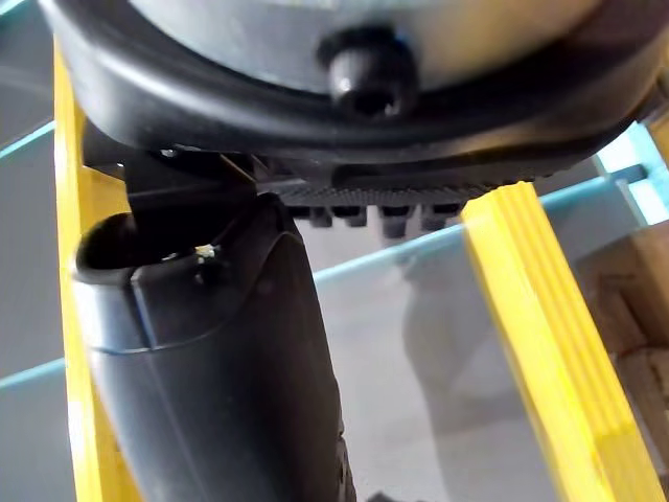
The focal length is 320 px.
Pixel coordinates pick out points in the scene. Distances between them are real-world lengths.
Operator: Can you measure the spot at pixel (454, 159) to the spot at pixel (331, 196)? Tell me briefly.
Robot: Roughly 3.3 centimeters.
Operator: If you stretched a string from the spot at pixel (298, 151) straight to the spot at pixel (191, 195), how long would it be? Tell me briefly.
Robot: I get 2.5 centimeters.
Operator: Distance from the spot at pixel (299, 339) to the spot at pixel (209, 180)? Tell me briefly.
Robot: It's about 3.9 centimeters.
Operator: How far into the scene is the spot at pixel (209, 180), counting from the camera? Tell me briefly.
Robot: Approximately 6.5 centimeters.
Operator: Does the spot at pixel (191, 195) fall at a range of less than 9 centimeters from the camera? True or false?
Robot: True.
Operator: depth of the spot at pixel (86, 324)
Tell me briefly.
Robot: 5.7 centimeters or so.
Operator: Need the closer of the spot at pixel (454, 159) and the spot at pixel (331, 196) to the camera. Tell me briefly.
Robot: The spot at pixel (454, 159) sits closer.
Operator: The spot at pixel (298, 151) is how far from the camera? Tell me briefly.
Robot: 5.7 centimeters from the camera.
